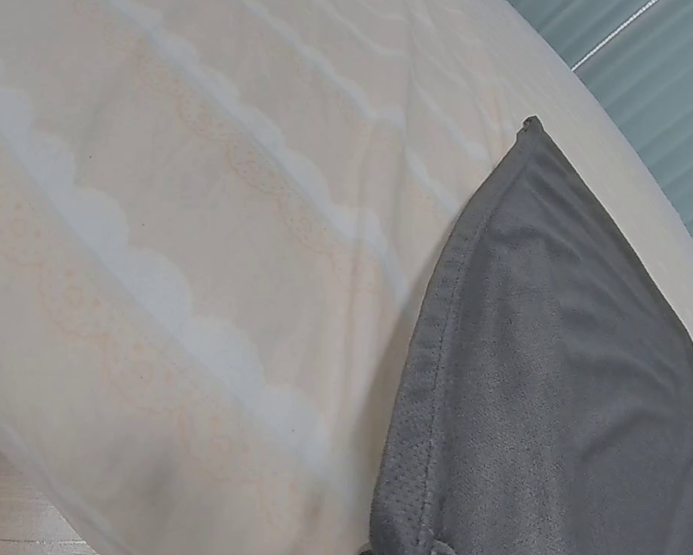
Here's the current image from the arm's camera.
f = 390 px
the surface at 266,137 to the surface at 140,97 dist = 5.1 centimeters
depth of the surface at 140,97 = 13.8 centimeters
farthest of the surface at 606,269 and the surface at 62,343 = the surface at 606,269
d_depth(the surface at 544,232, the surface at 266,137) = 8.9 centimeters
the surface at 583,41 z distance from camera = 120.3 centimeters
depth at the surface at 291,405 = 11.0 centimeters
